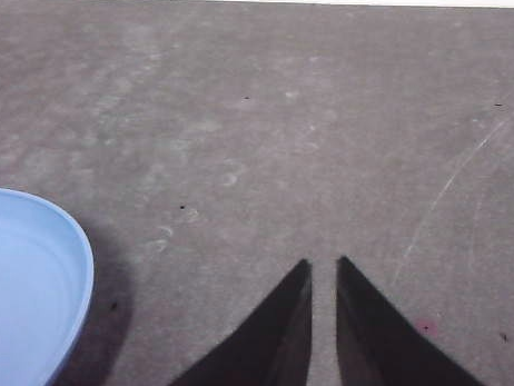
Relative to my fingers, the blue plate at pixel (25, 285) is on my left.
The along-axis distance from the fingertips to the blue plate at pixel (25, 285) works out to 12.2 cm.
